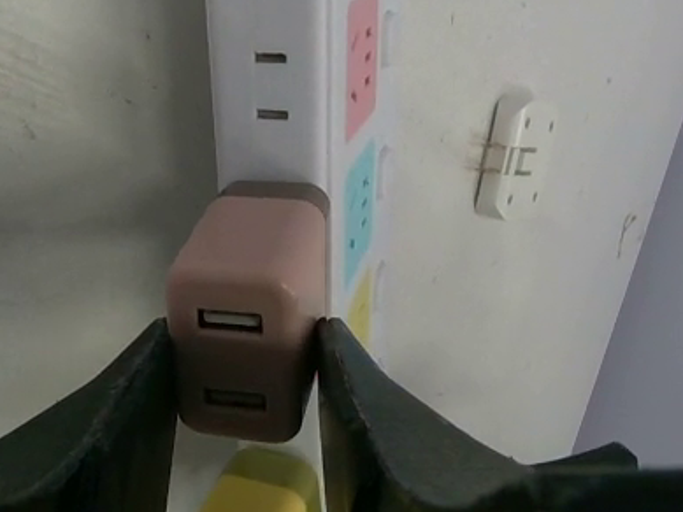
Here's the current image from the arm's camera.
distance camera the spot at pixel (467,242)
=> Its depth is about 37.2 centimeters.
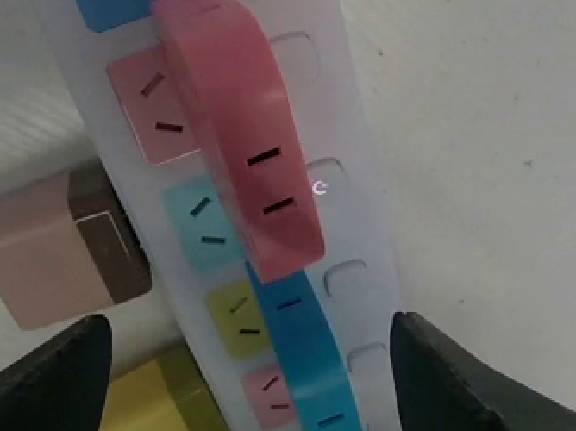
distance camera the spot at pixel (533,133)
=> Its depth is about 27.4 centimeters.
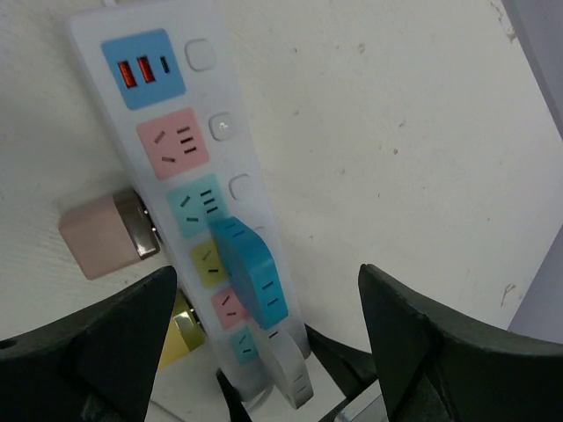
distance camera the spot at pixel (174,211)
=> Its depth is about 21.0 centimeters.
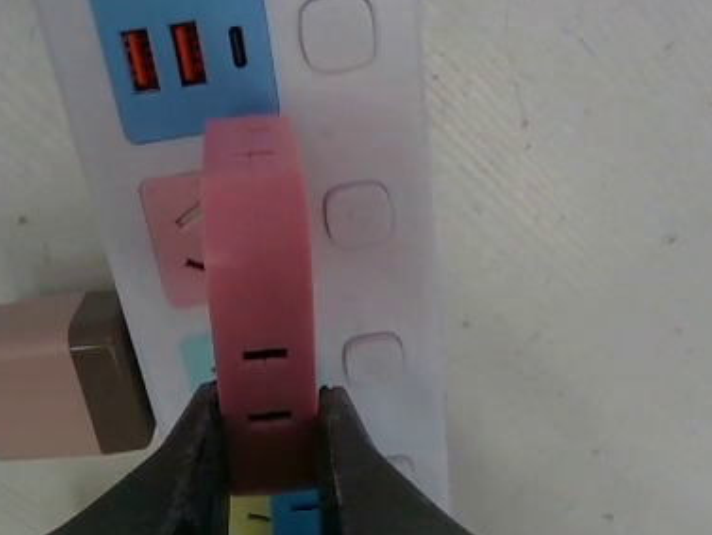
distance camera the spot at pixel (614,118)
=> Its depth is about 22.9 centimeters.
